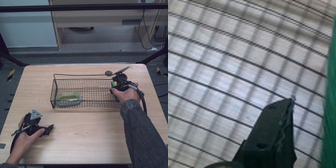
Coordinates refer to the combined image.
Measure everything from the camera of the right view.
Measured in 3D, the distance from the surface at x=281, y=42 to the surface at x=183, y=81 is 6.9 cm.
Between the surface at x=225, y=84 and the surface at x=298, y=24, the distance is 6.4 cm.
The distance between the camera and the surface at x=176, y=106 comes out to 20.5 cm.
